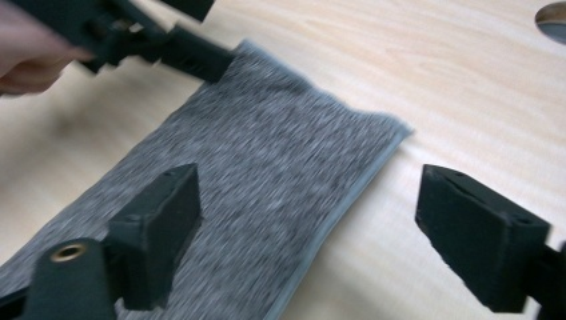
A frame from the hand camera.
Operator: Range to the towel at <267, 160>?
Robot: 7.0 inches
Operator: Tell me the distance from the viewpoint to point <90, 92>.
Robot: 9.3 inches
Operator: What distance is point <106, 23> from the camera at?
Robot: 5.1 inches
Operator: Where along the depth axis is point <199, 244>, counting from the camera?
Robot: 6.0 inches
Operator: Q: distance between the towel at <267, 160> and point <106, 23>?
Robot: 4.2 inches
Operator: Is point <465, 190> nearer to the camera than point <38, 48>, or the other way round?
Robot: Point <465, 190>
